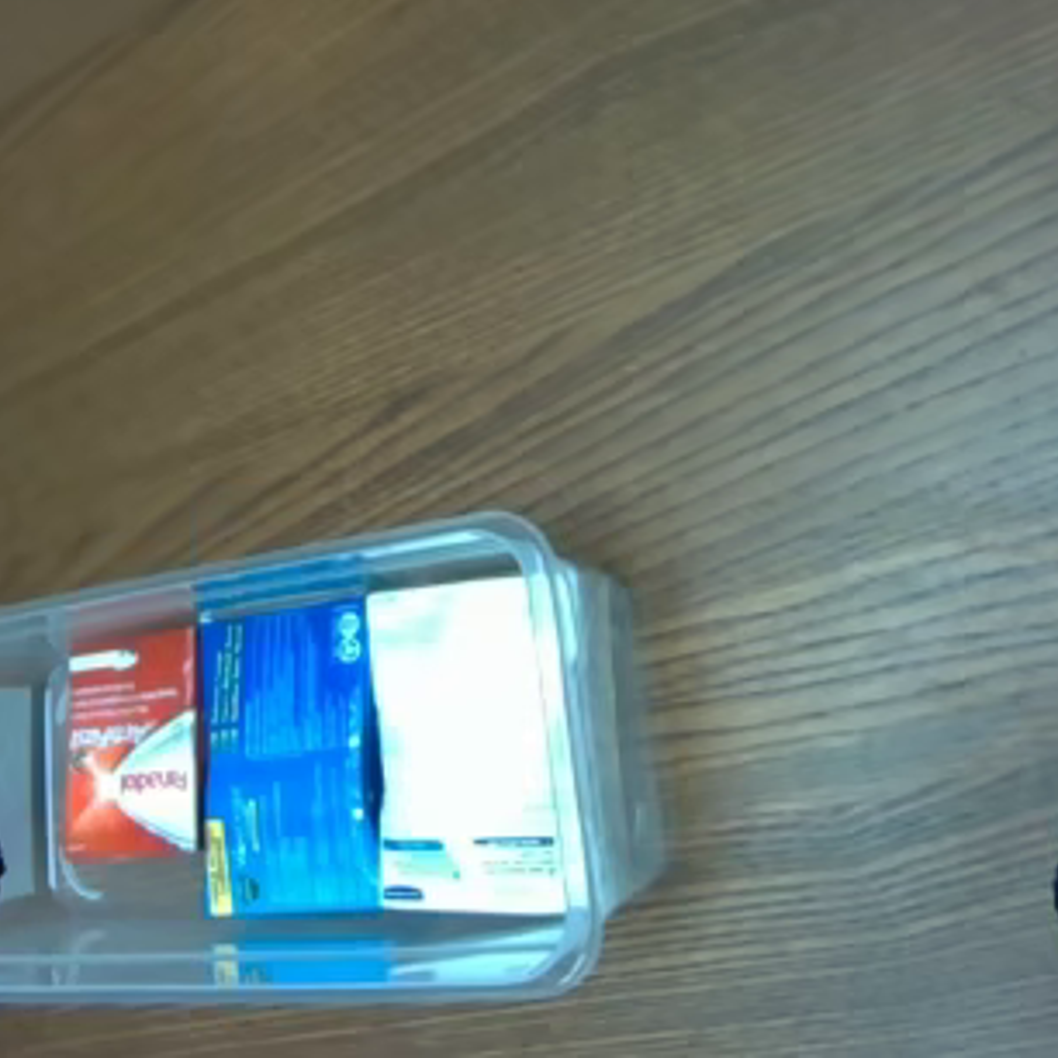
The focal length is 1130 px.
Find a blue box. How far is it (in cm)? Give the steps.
Position in the image: (288, 707)
Endpoints: (288, 611), (294, 915)
Span in pixels = sqrt((294 - 288)**2 + (915 - 611)**2) = 304 px
Real span ~ 11.0 cm
Distance from the camera = focal length * real span / span in pixels = 1130 * 11.0 / 304 = 40.9 cm
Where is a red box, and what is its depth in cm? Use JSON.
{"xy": [133, 675], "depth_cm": 46.3}
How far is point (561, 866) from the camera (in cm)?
35.8
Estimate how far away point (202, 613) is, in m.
0.448
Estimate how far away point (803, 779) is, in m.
0.371
